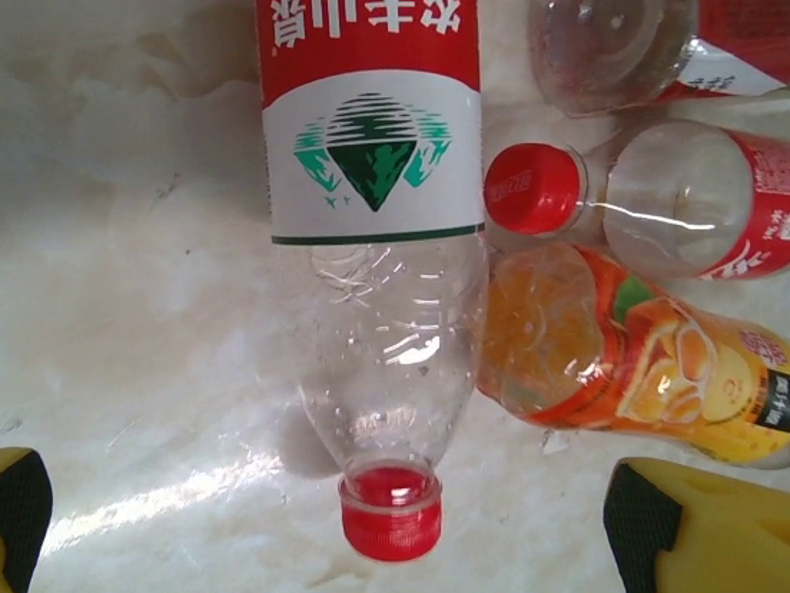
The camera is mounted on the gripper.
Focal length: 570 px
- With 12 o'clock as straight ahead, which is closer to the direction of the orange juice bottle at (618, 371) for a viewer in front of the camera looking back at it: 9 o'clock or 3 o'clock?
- 9 o'clock
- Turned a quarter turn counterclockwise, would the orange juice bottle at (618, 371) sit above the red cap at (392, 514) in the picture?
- Yes
